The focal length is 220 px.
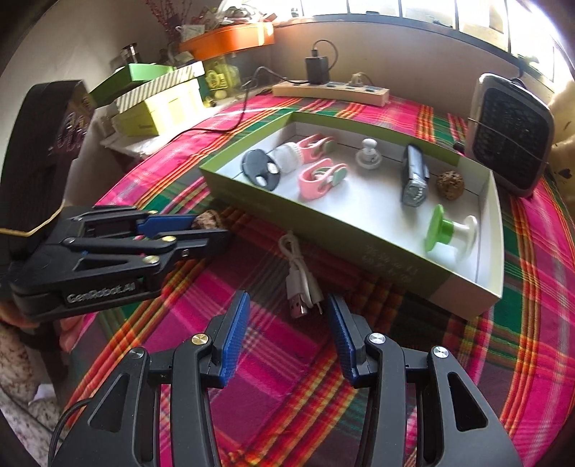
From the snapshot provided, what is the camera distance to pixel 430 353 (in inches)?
2.50

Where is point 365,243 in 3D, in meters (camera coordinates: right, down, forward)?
(0.043, 0.001, 0.115)

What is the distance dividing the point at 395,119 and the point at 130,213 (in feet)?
1.239

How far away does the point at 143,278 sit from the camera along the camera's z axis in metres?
0.085

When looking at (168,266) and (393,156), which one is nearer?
(168,266)

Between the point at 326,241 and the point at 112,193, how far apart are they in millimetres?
341

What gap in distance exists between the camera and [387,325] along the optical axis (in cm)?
11.2

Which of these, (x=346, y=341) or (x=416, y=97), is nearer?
(x=346, y=341)

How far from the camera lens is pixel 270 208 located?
151mm

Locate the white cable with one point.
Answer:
[300, 284]

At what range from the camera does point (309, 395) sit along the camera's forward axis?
9.5 centimetres

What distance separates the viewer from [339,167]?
18.1cm

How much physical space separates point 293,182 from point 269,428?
191mm

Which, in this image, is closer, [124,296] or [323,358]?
[124,296]

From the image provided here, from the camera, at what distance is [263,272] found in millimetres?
147

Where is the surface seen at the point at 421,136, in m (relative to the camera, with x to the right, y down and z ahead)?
(0.191, -0.147, 0.244)

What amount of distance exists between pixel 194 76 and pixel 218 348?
0.560 metres

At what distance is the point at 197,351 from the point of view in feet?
0.228

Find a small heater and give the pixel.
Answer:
[510,133]
